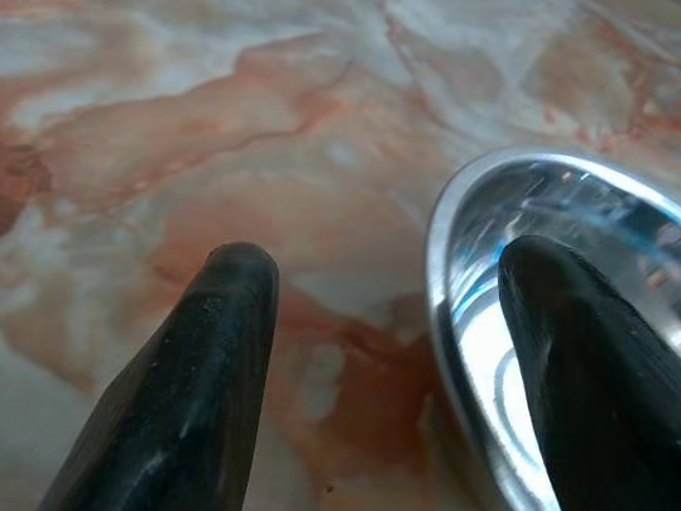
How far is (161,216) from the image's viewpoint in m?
0.161

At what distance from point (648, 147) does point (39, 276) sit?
346 mm

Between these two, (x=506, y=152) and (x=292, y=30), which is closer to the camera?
(x=506, y=152)

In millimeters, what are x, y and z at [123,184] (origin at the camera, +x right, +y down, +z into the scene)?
(-69, -23, 163)

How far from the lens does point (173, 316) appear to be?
0.074m

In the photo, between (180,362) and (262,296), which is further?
(262,296)

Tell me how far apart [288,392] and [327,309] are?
0.101 feet

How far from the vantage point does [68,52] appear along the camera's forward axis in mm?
190

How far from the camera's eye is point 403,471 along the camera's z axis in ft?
0.457

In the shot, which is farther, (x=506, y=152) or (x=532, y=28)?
(x=532, y=28)

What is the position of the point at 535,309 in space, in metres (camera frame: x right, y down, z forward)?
(0.033, 0.009, 0.085)

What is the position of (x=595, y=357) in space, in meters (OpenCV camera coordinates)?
(0.034, 0.013, 0.067)

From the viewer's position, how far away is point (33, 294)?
0.440 feet

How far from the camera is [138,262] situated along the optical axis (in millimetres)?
149

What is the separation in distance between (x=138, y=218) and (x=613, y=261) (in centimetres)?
15.7

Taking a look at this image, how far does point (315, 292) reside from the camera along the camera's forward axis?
16.4 centimetres

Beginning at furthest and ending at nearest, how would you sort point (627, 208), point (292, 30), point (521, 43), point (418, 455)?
1. point (521, 43)
2. point (292, 30)
3. point (627, 208)
4. point (418, 455)

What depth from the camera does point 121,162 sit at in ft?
0.553

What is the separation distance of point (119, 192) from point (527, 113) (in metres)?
0.227

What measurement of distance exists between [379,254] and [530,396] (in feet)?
0.326

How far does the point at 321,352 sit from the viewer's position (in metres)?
0.152

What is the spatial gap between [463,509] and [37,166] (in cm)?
15.9

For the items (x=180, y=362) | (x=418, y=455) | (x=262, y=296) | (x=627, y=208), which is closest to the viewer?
(x=180, y=362)
